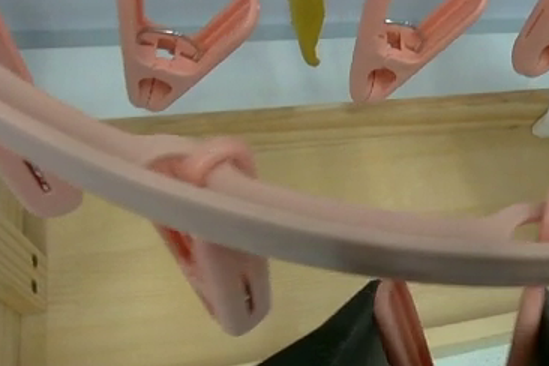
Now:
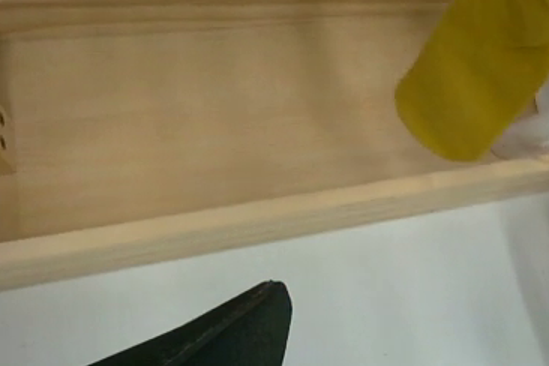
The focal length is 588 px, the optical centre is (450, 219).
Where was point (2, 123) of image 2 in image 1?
[34, 265]
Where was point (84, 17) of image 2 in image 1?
hidden
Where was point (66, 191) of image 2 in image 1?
[94, 332]
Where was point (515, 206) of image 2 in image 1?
out of view
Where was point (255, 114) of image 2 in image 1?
hidden
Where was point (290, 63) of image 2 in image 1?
[325, 189]
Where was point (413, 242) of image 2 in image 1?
out of view
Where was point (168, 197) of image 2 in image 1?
[195, 338]
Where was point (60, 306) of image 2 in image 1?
out of view
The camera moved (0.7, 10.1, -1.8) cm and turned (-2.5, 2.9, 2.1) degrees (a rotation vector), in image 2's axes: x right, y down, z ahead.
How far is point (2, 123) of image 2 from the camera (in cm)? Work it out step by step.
In image 1: (34, 265)
Lens distortion: too large to triangulate
Depth by eye ≈ 44.6 cm
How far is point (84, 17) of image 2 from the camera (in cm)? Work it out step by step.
In image 1: hidden, so can't triangulate
Depth by eye ≈ 49.5 cm
